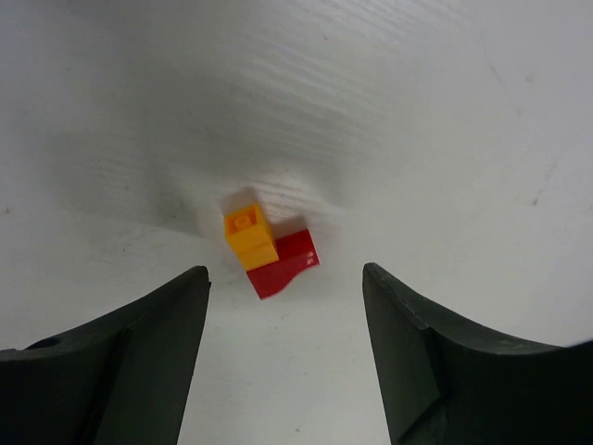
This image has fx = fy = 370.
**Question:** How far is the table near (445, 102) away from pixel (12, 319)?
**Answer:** They're about 8.5 inches apart.

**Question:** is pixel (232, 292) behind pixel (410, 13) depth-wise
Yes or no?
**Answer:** Yes

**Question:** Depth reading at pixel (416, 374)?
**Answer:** Roughly 3.2 inches.

